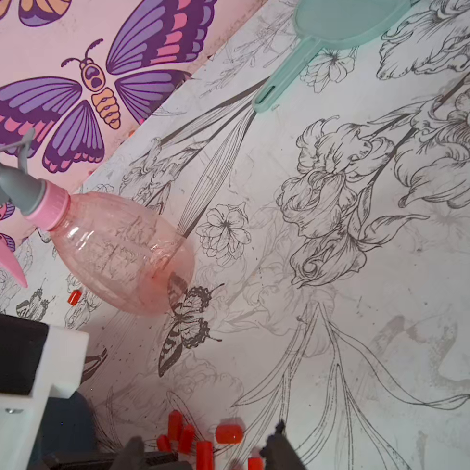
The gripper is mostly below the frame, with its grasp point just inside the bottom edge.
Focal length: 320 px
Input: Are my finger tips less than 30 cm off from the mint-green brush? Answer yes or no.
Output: no
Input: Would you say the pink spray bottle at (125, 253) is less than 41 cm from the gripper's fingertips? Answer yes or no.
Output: yes
